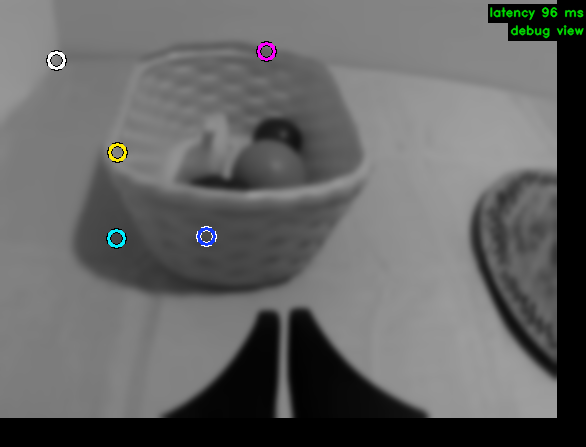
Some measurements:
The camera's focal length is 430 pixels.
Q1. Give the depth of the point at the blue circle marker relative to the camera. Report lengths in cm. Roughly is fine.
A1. 27

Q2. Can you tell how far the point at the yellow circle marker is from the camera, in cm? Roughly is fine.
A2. 27

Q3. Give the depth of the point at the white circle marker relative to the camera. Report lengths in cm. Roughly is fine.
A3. 60

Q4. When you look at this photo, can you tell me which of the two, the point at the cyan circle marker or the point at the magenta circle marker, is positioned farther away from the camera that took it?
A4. point at the magenta circle marker

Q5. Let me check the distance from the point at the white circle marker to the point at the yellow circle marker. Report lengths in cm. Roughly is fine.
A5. 47

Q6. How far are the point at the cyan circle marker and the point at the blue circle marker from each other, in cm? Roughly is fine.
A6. 13

